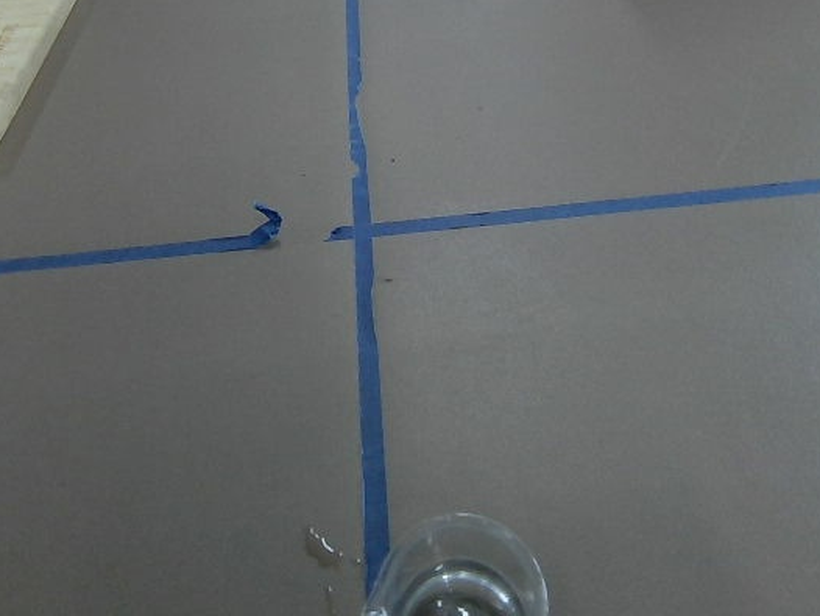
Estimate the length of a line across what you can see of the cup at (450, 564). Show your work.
True size ≈ 5.8 cm
Opposite edges: (384, 564), (537, 564)
Size in pixels = 537 − 384 = 153 px
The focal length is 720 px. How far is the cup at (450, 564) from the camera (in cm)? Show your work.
Depth = focal length × true size / size in pixels = 720 × 5.8 / 153 = 27.3 cm
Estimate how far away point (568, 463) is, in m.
0.300
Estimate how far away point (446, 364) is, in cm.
33.7
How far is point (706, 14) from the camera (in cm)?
53.2
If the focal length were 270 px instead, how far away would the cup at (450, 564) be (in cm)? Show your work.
Depth = focal length × true size / size in pixels = 270 × 5.8 / 153 = 10.2 cm
